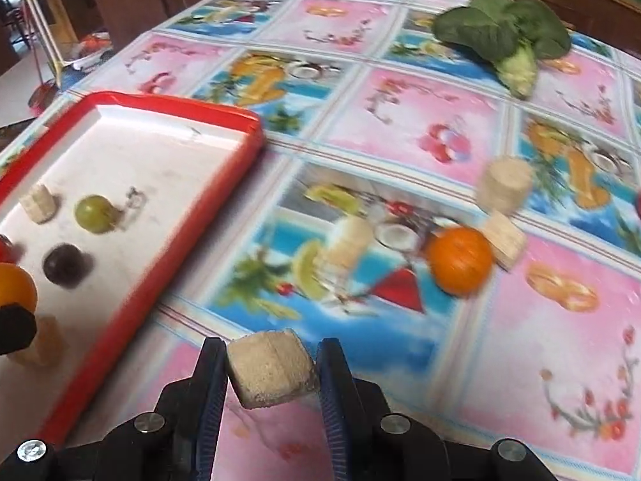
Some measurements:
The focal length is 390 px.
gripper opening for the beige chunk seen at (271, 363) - 2.3 centimetres.
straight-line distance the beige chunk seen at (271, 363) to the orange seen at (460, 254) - 12.0 centimetres.
